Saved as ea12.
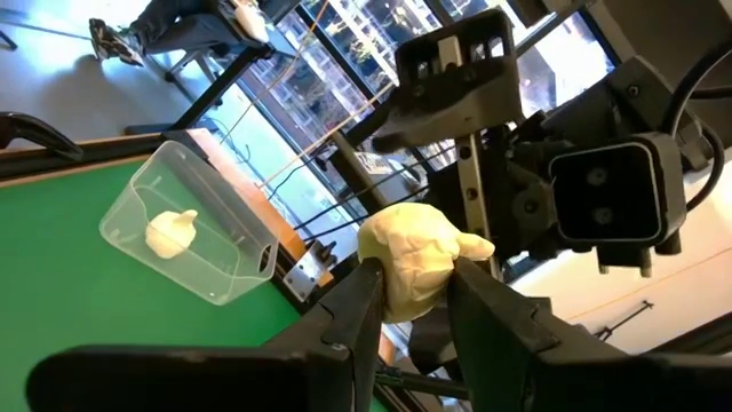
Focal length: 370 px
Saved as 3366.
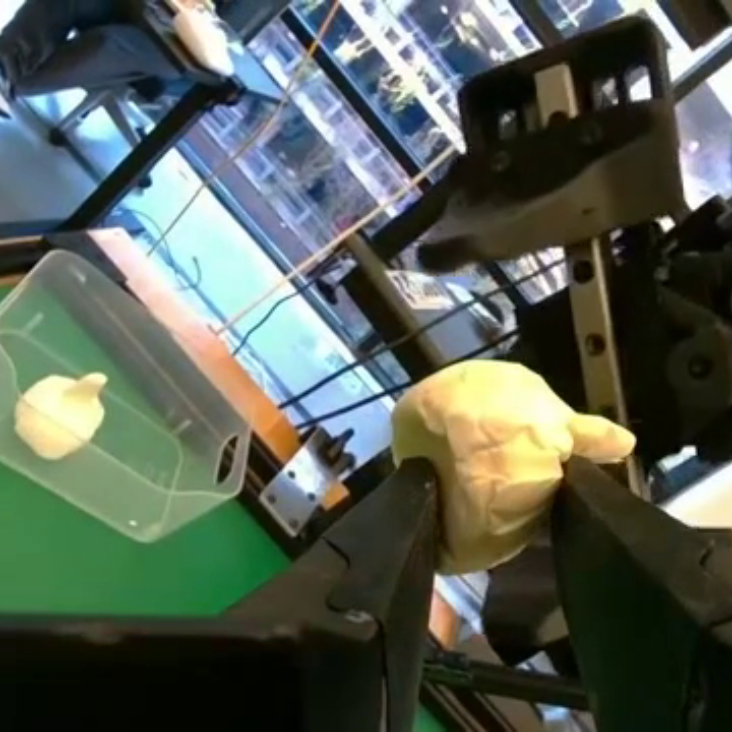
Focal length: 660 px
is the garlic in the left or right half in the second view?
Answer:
Left
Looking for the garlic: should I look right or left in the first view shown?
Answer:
Left
